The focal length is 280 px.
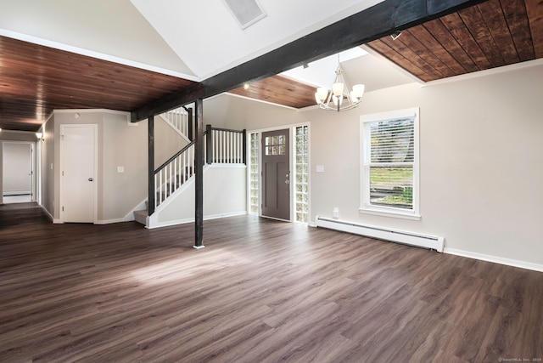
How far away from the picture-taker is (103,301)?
2.55m

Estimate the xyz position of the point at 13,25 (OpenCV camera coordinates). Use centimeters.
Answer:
(-247, -150, 269)

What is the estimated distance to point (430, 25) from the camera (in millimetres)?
2518

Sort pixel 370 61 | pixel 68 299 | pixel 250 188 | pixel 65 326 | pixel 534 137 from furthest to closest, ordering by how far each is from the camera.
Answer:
pixel 250 188 → pixel 370 61 → pixel 534 137 → pixel 68 299 → pixel 65 326

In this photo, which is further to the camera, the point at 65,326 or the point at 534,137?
the point at 534,137

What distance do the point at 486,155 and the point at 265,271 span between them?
322cm

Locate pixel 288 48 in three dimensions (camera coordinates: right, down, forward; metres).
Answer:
(0.17, -1.32, 2.80)

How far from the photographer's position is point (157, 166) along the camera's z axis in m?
6.93

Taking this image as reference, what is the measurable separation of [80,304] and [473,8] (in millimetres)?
4139

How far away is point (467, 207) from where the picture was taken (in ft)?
12.6

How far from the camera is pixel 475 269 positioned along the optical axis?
11.0 ft

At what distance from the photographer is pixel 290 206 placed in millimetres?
6262

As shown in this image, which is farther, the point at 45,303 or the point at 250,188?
the point at 250,188

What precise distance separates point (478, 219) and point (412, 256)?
3.24 ft

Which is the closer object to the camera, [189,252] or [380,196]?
[189,252]

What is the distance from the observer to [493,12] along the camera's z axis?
2.29m

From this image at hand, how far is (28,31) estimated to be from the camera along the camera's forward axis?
2.76m

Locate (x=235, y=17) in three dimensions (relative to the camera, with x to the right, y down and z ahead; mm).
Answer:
(-394, -1789, 3064)

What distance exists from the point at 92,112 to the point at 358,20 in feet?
19.8

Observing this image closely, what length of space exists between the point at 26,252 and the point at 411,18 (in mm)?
5394

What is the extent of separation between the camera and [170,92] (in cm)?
467

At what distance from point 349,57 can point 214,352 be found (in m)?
4.13

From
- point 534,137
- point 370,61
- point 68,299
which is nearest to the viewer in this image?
point 68,299
